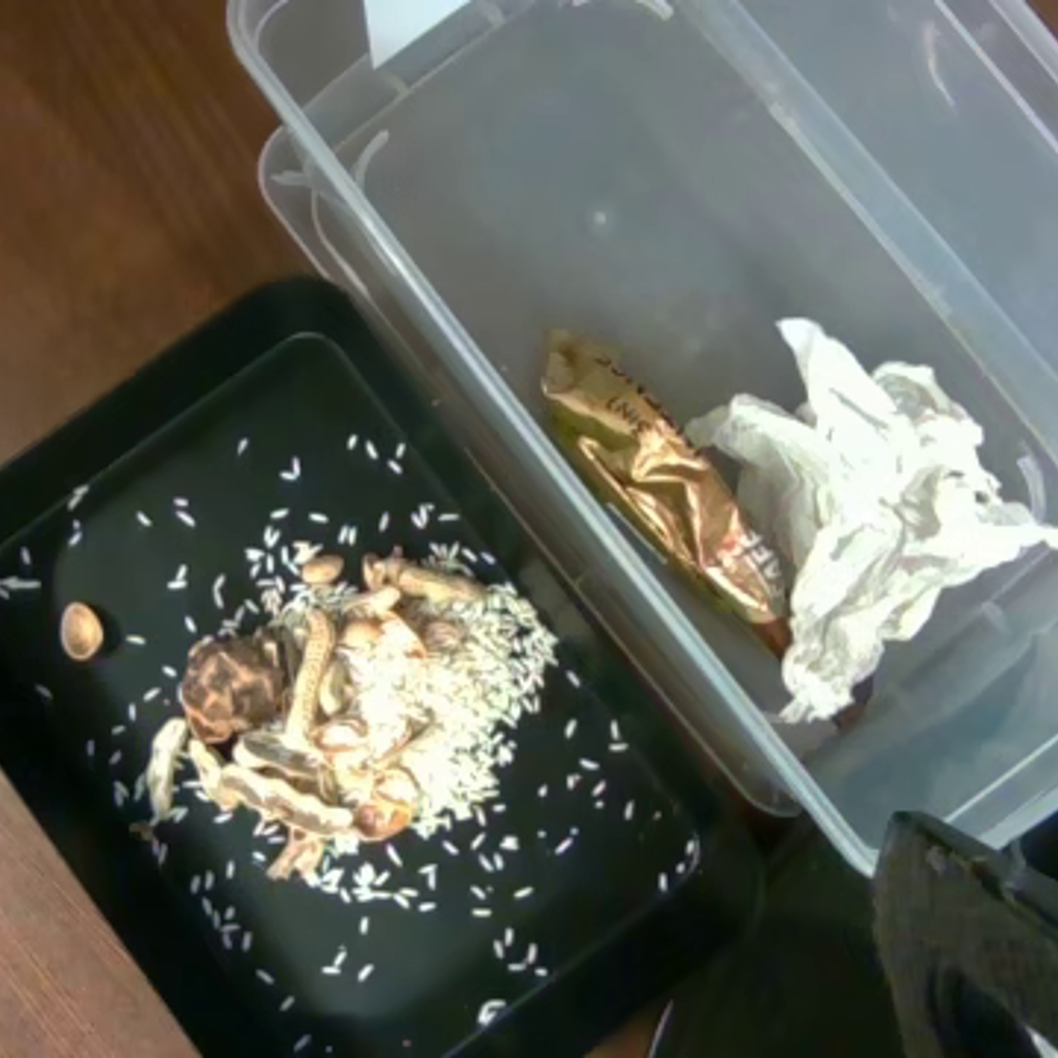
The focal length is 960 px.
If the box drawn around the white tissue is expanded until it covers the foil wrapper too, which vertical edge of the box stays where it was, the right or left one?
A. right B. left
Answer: A.
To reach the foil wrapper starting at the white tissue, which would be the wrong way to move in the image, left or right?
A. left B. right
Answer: B.
